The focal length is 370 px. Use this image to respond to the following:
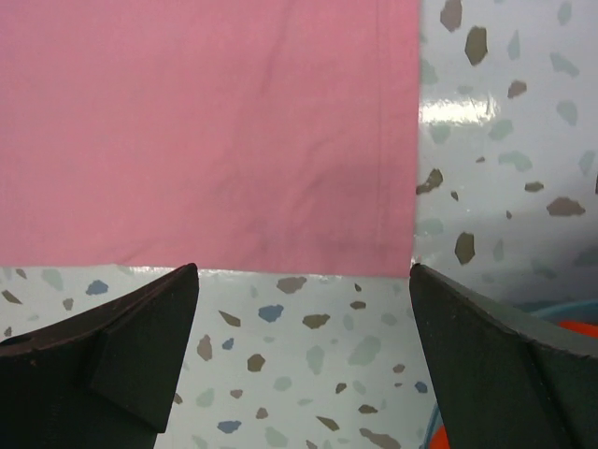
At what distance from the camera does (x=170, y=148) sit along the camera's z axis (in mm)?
246

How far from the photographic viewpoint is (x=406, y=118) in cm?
22.0

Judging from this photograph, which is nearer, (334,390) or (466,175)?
(466,175)

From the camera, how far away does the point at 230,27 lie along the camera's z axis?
225 mm

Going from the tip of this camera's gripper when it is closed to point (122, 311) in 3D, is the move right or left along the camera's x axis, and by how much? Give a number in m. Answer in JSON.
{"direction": "left", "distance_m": 0.045}

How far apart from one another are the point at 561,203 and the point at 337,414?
0.204 m

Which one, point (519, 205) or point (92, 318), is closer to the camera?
point (92, 318)

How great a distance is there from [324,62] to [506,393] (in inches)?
7.88

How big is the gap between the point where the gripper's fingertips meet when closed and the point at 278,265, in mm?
103

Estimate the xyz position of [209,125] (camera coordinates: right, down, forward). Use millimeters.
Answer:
(-63, -68, 239)

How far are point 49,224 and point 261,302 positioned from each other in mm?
170

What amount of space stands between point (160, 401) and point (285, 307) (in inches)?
5.83

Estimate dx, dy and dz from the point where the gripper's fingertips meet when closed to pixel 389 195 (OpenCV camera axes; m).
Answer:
(0.053, -0.040, 0.081)

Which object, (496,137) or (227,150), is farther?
(227,150)

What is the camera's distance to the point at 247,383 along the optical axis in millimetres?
272

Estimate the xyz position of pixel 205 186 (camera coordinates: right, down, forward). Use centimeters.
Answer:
(-6.8, -2.9, 24.7)

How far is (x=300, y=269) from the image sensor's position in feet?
0.816

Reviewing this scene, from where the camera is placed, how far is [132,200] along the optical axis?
0.843ft

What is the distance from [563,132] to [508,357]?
0.189 meters

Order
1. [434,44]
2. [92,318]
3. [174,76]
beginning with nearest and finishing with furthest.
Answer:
[92,318]
[434,44]
[174,76]

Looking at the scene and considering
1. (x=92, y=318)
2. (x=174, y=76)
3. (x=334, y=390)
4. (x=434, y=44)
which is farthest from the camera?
(x=334, y=390)

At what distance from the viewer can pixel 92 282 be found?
27.5cm

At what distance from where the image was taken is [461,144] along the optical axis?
21.9 cm

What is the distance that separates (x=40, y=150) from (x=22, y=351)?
0.838ft

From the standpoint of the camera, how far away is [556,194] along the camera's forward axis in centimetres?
21.6

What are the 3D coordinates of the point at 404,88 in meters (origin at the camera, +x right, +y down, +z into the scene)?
(0.058, -0.084, 0.217)

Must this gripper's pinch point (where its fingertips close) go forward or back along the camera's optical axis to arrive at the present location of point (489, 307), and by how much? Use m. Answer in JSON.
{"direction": "back", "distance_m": 0.052}
